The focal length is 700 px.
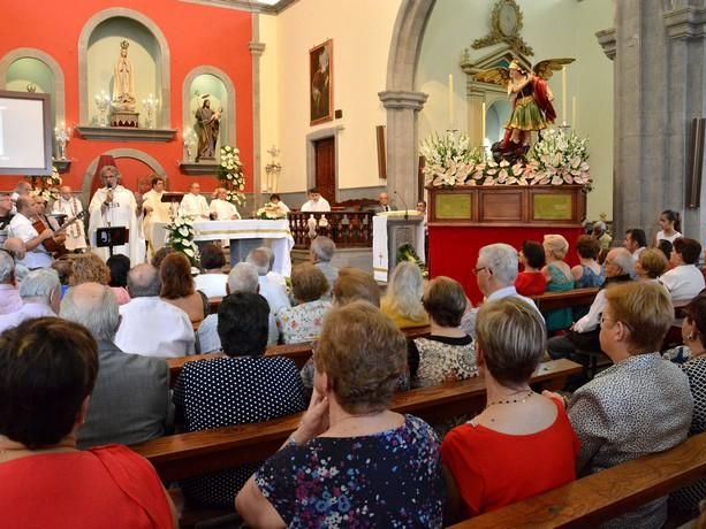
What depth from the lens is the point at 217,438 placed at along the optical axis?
2.17 m

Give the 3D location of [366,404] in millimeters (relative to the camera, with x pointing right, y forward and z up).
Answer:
(31, 1590, -317)

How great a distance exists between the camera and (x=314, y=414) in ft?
5.75

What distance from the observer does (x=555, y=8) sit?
14.5 metres

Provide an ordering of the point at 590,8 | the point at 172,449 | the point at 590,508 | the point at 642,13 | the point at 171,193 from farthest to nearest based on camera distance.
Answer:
the point at 590,8 > the point at 171,193 > the point at 642,13 > the point at 172,449 > the point at 590,508

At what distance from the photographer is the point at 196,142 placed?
1473cm

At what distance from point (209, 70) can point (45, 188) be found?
459cm

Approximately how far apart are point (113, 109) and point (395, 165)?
587 cm

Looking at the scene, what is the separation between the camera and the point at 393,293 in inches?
141

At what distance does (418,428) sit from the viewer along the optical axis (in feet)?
5.23

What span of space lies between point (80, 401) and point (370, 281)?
1.98 m

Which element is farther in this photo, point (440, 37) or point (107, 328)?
point (440, 37)

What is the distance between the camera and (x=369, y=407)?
1.59 meters

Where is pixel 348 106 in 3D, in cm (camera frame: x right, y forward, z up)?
(-9, 1335, 301)

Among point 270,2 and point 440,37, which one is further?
point 270,2

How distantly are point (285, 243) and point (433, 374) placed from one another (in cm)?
632

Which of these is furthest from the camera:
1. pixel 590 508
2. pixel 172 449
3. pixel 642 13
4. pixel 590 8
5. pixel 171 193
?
pixel 590 8

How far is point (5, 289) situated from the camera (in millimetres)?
3941

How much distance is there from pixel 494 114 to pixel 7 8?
945 centimetres

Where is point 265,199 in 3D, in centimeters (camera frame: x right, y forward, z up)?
(-194, 1556, 144)

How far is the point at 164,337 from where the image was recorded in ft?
11.2

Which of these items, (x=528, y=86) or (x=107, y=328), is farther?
(x=528, y=86)

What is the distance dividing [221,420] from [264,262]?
8.54ft
